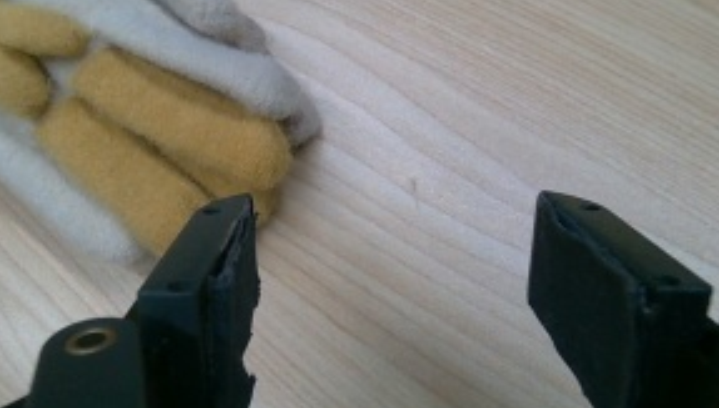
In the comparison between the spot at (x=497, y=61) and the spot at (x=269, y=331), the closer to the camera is the spot at (x=269, y=331).
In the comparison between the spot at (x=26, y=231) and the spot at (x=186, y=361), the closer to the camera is the spot at (x=186, y=361).
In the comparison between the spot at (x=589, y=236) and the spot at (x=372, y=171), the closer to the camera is the spot at (x=589, y=236).
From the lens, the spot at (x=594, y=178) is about 16.6 cm away.
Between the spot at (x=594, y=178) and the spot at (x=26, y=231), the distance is 17.8 cm.
